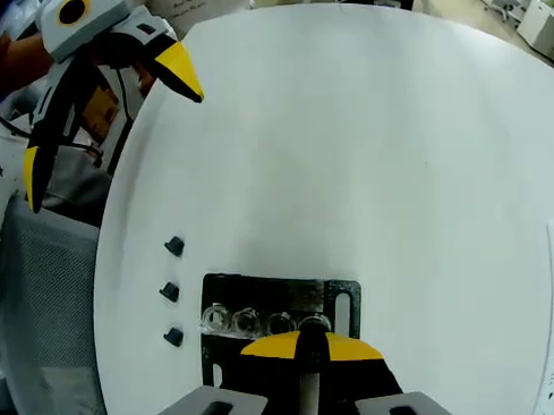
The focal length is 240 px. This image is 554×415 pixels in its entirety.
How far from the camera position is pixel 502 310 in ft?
0.461

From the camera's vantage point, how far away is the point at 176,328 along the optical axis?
0.665ft

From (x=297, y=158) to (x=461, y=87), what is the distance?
260 millimetres

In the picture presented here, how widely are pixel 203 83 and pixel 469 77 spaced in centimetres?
39.8

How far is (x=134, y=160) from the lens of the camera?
0.286 meters

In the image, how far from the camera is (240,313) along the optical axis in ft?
0.481

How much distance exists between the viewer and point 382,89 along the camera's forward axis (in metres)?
0.247

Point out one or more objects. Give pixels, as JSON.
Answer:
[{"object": "held stopper", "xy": [313, 340]}]

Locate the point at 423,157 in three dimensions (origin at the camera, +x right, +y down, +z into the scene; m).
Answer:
(0.148, -0.054, 0.209)

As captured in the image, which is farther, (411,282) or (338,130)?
(338,130)

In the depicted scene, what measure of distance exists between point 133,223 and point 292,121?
0.220 m

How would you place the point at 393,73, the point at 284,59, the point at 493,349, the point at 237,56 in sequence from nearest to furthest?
the point at 493,349, the point at 393,73, the point at 284,59, the point at 237,56

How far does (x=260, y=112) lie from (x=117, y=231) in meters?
0.228

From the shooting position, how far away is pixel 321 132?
24.0cm

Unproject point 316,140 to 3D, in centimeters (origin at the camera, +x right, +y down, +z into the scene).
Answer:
(4.0, -7.0, 23.8)

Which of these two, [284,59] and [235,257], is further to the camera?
[284,59]

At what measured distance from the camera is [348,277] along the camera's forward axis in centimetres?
18.9

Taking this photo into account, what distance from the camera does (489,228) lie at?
170 mm
